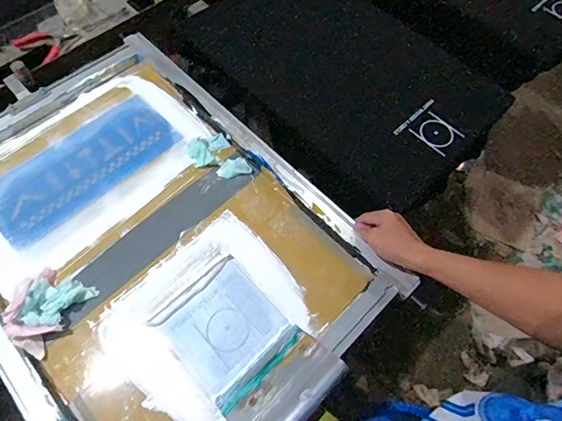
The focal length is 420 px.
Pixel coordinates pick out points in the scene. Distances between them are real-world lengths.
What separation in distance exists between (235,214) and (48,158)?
37.7cm

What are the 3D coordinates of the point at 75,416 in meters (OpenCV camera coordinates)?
(-0.283, 0.282, 0.582)

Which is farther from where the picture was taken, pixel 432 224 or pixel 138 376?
pixel 432 224

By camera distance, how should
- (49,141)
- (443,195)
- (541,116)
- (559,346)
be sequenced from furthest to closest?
(541,116) > (443,195) > (49,141) > (559,346)

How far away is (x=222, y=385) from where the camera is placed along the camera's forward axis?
0.608 metres

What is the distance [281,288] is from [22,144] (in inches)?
22.01

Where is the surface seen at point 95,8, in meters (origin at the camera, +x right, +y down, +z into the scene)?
(-0.432, -0.469, 0.925)

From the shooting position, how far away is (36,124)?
2.568 feet

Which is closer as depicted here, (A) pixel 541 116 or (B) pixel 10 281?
(B) pixel 10 281

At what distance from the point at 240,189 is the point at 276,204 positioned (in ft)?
0.230

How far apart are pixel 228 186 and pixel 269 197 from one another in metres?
0.079

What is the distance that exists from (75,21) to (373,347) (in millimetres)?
883

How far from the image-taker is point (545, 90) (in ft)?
7.191

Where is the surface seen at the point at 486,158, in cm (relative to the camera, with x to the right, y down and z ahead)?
(91.7, -23.4, 187.8)

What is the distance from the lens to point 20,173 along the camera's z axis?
0.746m

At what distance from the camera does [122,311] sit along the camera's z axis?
64.2 cm

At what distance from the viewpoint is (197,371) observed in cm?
61.5

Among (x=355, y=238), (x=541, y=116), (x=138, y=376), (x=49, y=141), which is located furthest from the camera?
(x=541, y=116)

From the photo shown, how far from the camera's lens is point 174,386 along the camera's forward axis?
1.984 feet

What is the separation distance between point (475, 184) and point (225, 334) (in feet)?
4.679

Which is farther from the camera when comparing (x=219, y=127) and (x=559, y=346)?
(x=219, y=127)

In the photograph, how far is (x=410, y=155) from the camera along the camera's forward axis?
5.435ft

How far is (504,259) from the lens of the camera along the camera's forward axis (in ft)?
5.515
